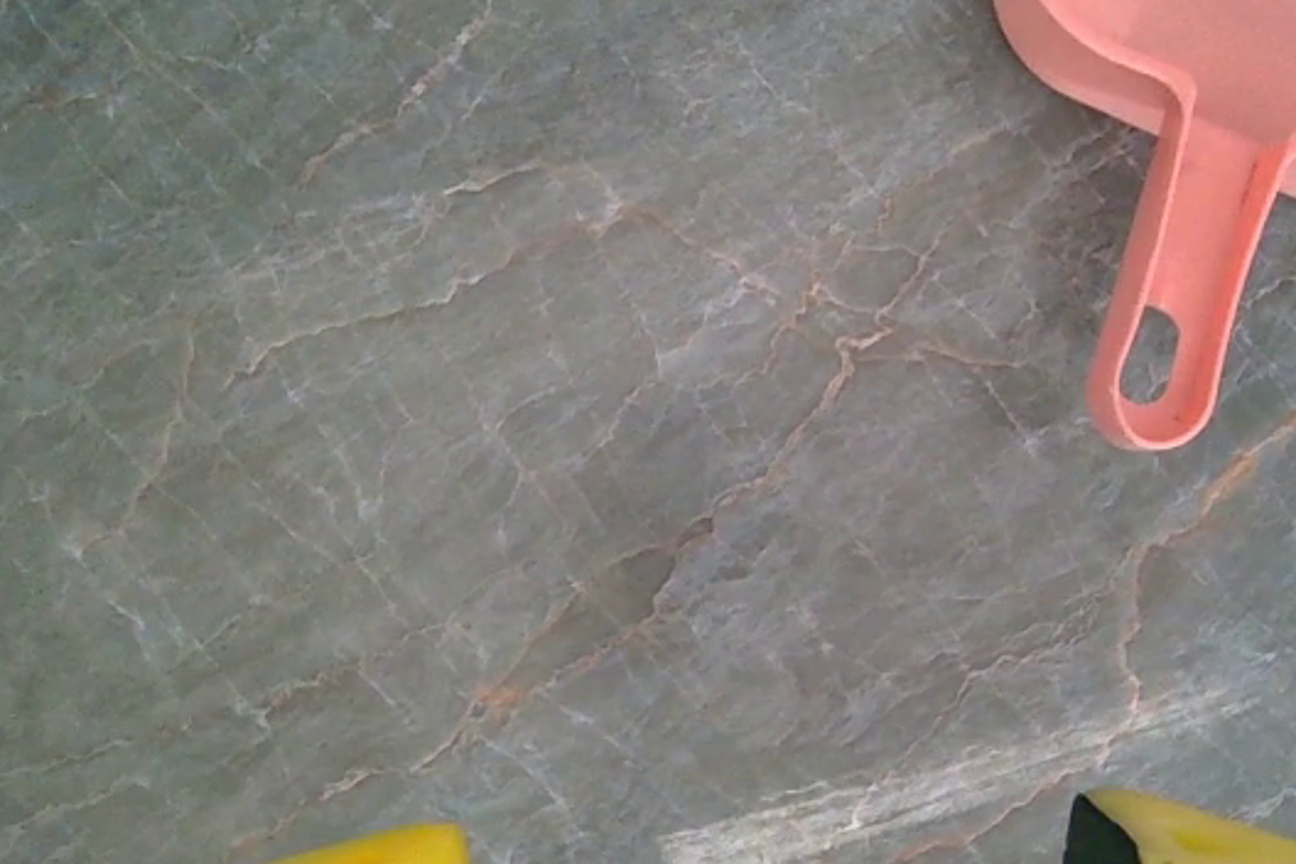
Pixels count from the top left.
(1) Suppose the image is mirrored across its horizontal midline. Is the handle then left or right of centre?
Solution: Right.
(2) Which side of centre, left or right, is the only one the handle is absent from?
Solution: Left.
